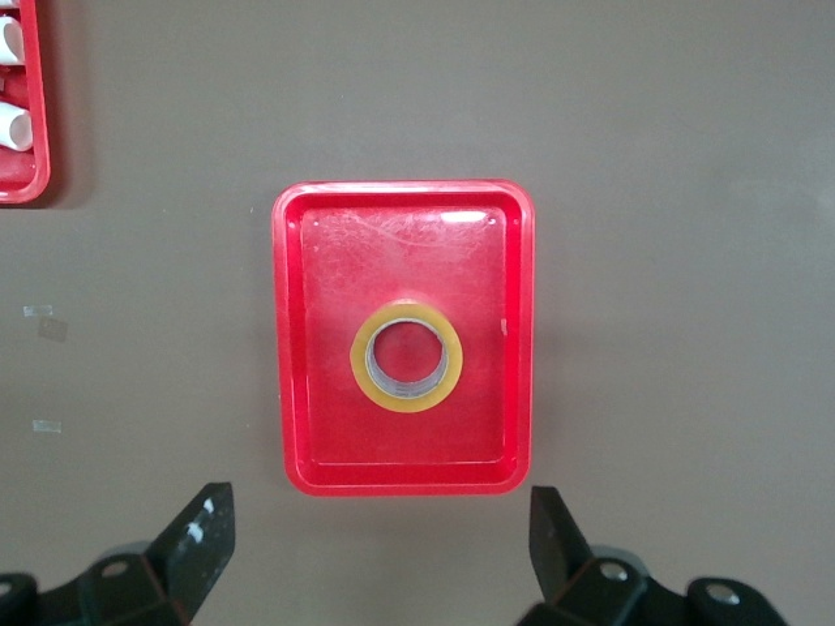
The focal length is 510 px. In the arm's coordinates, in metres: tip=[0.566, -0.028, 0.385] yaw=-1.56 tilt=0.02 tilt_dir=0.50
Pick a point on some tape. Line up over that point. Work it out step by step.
Tape: pixel (406, 357)
Spot straight below the gripper: (410, 333)
Gap right in the image ≈ -0.005 m
Gap up in the image ≈ -0.028 m
Image right, in the arm's axes = (cos(yaw), sin(yaw)) = (cos(-1.56), sin(-1.56)) = (0.011, -1.000)
Image up, in the arm's axes = (-sin(yaw), cos(yaw)) = (1.000, 0.011)
Move = gap right · image right + gap up · image up = -0.005 · (0.011, -1.000) + (-0.028) · (1.000, 0.011) = (-0.028, 0.005) m
Goal = tip + move = (0.566, -0.028) + (-0.028, 0.005) = (0.538, -0.023) m
Length of the move = √((-0.028)² + 0.005²) = 0.028 m
Lined up before moving (within 0.02 m)? 0.028 ≥ 0.02, so no
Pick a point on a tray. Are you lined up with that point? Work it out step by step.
Tray: pixel (409, 455)
Spot straight below the gripper: (410, 333)
Gap right in the image ≈ -0.005 m
Gap up in the image ≈ -0.141 m
Image right, in the arm's axes = (cos(yaw), sin(yaw)) = (cos(-1.56), sin(-1.56)) = (0.011, -1.000)
Image up, in the arm's axes = (-sin(yaw), cos(yaw)) = (1.000, 0.011)
Move = gap right · image right + gap up · image up = -0.005 · (0.011, -1.000) + (-0.141) · (1.000, 0.011) = (-0.141, 0.003) m
Goal = tip + move = (0.566, -0.028) + (-0.141, 0.003) = (0.425, -0.025) m
Length of the move = √((-0.141)² + 0.003²) = 0.141 m
Lined up (within 0.02 m)? 0.141 ≥ 0.02, so no
